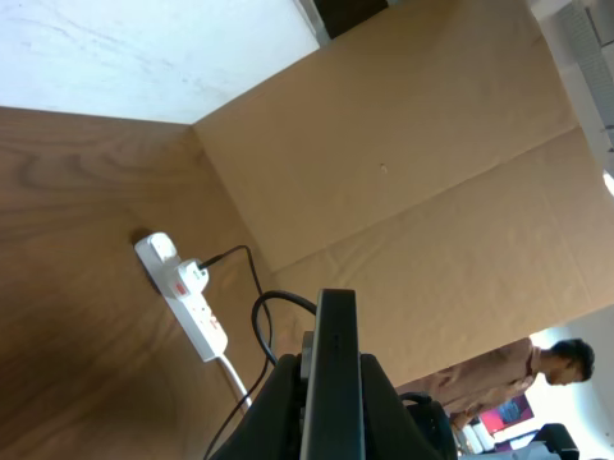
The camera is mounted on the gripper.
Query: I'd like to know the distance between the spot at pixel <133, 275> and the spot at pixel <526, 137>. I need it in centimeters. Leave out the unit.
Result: 79.9
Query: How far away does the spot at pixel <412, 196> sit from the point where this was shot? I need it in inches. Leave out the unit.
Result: 36.8
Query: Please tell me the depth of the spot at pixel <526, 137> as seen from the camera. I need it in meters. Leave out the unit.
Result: 0.856
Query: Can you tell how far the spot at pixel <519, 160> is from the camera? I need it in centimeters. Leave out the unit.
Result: 87.0
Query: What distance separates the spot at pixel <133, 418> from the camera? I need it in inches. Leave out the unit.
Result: 18.5
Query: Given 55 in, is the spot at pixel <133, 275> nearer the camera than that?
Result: Yes
